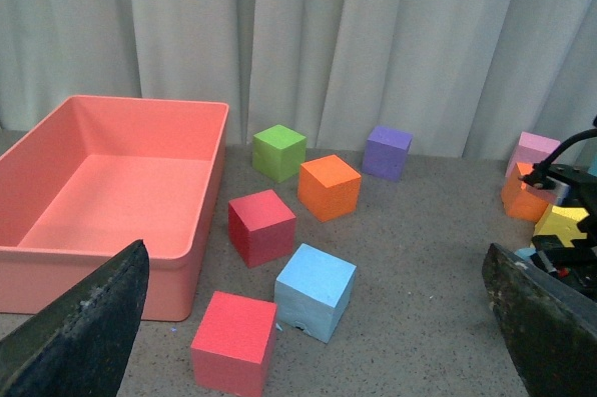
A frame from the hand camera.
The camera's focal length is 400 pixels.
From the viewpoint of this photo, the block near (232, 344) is 32.1 cm away.
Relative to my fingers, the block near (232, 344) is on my left.
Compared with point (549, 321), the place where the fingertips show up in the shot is higher.
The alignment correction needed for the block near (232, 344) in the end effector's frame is 4.4 cm to the left and 20.6 cm down.
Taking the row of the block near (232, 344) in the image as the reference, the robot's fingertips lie above it.
